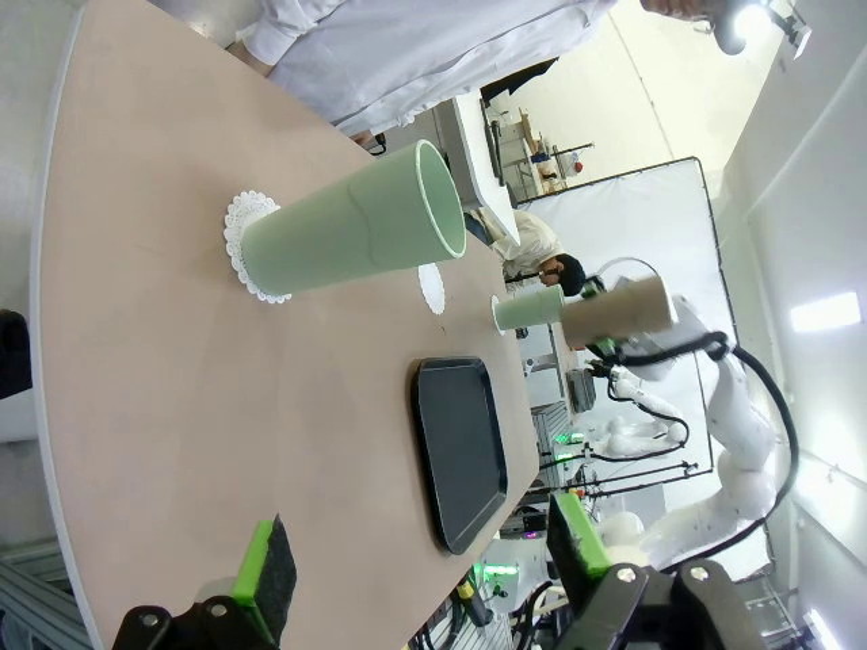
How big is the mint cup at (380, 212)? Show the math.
Physical size ≈ 17.2 cm
Opposite edges: (242, 243), (457, 195)
Apparent size = √((457 − 242)² + (243 − 195)²) = 220 px
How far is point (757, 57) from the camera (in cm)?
386.0
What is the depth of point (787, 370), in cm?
308.7
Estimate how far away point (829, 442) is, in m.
2.419
